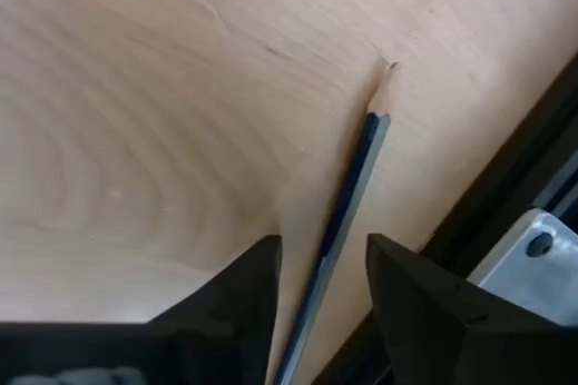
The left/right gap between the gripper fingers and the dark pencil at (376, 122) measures 1.1 centimeters right.
